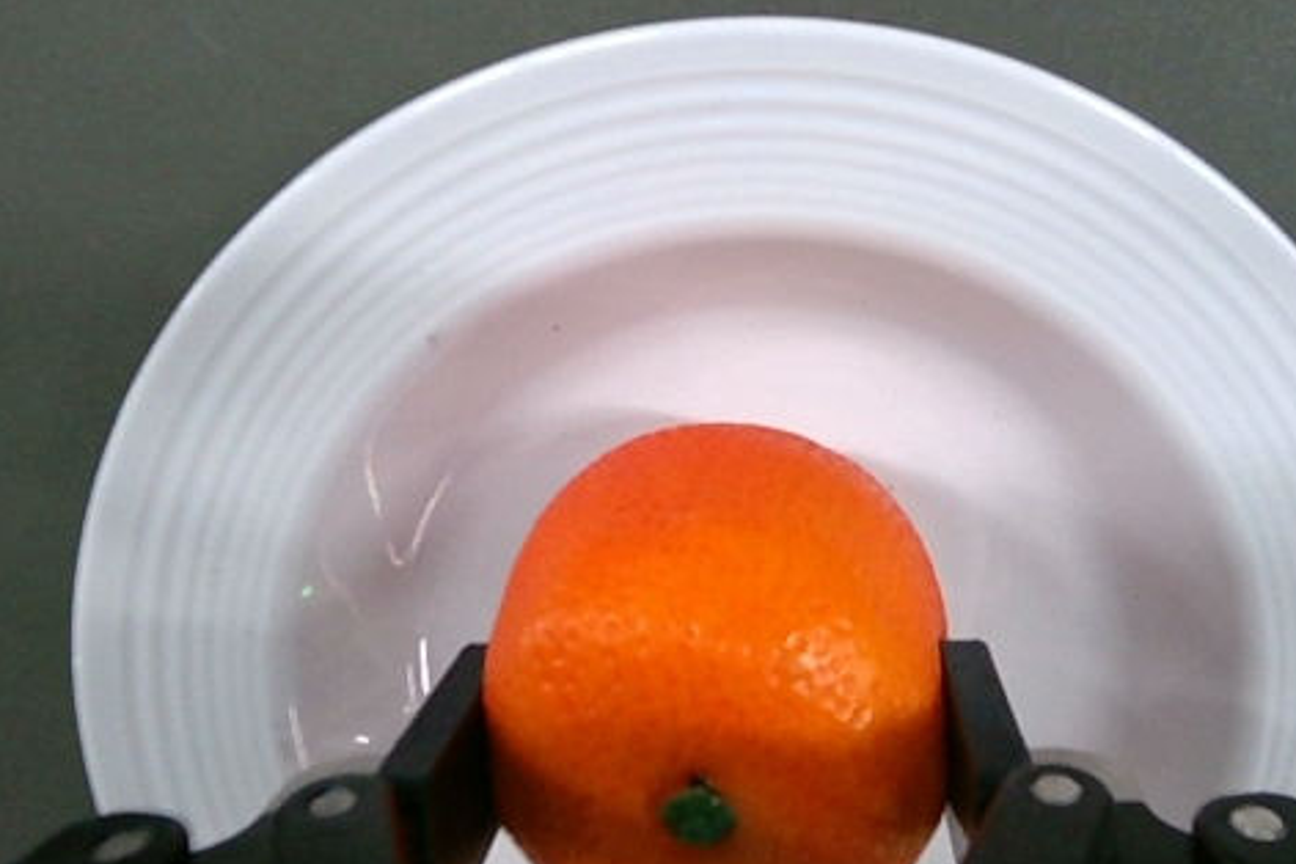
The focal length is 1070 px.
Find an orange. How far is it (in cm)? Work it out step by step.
Position in the image: (714, 725)
Edges: (485, 692), (945, 692)
Size in pixels = 945 - 485 = 460 px
Actual size ≈ 5.8 cm
Distance from the camera = focal length · actual size / size in pixels = 1070 · 5.8 / 460 = 13.5 cm
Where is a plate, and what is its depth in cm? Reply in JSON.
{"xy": [733, 213], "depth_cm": 16.3}
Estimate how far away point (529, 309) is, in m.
0.17
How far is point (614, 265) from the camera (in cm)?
16.7
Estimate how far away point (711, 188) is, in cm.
16.1
